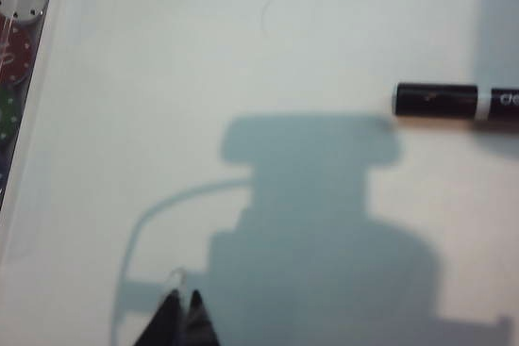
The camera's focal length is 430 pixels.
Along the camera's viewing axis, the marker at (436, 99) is 0.18 m out.
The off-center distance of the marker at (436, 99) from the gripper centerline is 0.10 m right.
